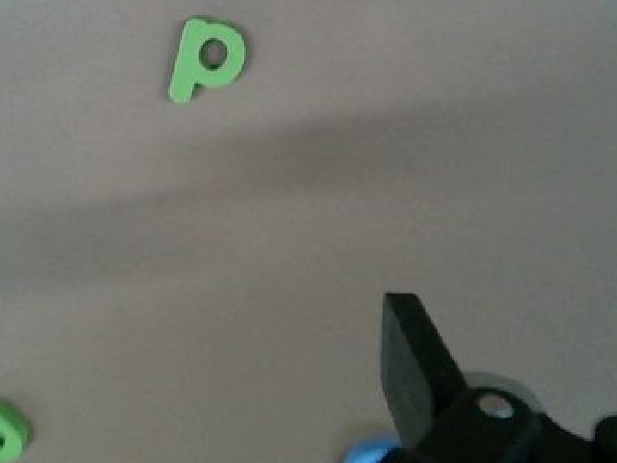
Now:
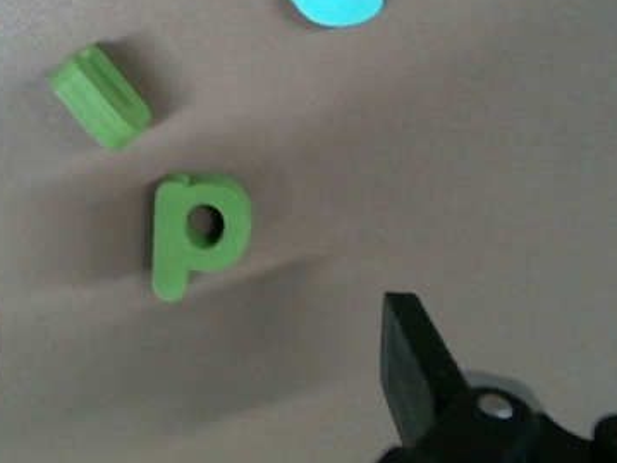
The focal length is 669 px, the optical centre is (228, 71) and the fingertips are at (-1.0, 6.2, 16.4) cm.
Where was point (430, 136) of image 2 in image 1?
[378, 22]
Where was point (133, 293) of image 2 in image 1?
[156, 95]
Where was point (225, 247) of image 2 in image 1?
[224, 71]
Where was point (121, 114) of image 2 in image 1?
out of view
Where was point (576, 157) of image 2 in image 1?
[473, 59]
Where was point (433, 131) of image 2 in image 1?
[381, 19]
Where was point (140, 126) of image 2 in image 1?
out of view
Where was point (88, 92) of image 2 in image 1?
out of view
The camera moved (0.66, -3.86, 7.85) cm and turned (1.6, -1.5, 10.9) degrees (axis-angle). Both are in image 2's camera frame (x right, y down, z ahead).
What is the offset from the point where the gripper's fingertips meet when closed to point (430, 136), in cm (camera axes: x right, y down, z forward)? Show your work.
Same point in image 1: (378, 22)
Lens distortion: small
Corrected for the turn = (378, 22) rotated by (-1.6, 1.5, -10.9) degrees = (386, 11)
Shift in y = 11 - 136 = -125 px
Pixels from centre = 11 - 71 = -60 px
Depth = (focal length × move down - pixels from centre × move ahead) / shift = (669 × (-3.86) - (-60) × 7.85) / (-125) = (-2582.34 - (-471)) / (-125) = -2111.34 / (-125) = 16.9 cm
Right of the camera = (x - centre x) × depth / focal length = (430 - 228) × 16.9 / 669 = 5.1 cm
Down from the camera = (y - centre y) × depth / focal length = (136 - 71) × 16.9 / 669 = 1.6 cm
From the fingertips = (right, down, depth) - fingertips = (5.1, 1.6, 16.9) - (-1.0, 6.2, 16.4) = (6.1, -4.6, 0.5) cm
Between the fingers? no
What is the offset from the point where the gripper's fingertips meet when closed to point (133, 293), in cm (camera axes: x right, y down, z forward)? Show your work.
Same point in image 1: (156, 95)
Lens distortion: small
Corrected for the turn = (156, 95) rotated by (-1.6, 1.5, -10.9) degrees = (181, 125)
Shift in y = 125 - 293 = -168 px
Pixels from centre = 125 - 71 = 54 px
Depth = (focal length × move down - pixels from centre × move ahead) / shift = (669 × (-3.86) - 54 × 7.85) / (-168) = (-2582.34 - 423.9) / (-168) = -3006.24 / (-168) = 17.9 cm
Right of the camera = (x - centre x) × depth / focal length = (133 - 228) × 17.9 / 669 = -2.5 cm
Down from the camera = (y - centre y) × depth / focal length = (293 - 71) × 17.9 / 669 = 5.9 cm
From the fingertips = (right, down, depth) - fingertips = (-2.5, 5.9, 17.9) - (-1.0, 6.2, 16.4) = (-1.5, -0.3, 1.5) cm
Between the fingers? maybe
